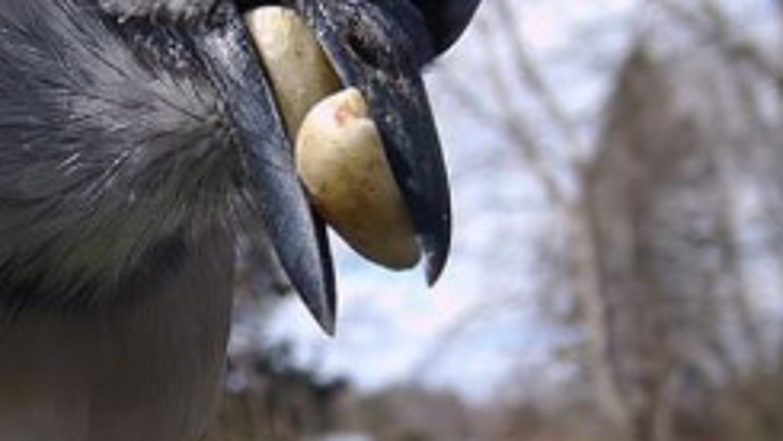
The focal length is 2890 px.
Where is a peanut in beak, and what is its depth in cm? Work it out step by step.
Pixel: (333, 142)
Edges: (263, 7), (397, 266)
Apparent span = √((397 − 263)² + (266 − 7)²) = 292 px
True span ≈ 2.6 cm
Distance from the camera = focal length × true span / apparent span = 2890 × 2.6 / 292 = 25.7 cm
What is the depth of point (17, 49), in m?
0.281
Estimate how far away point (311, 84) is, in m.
0.265
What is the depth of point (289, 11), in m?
0.271
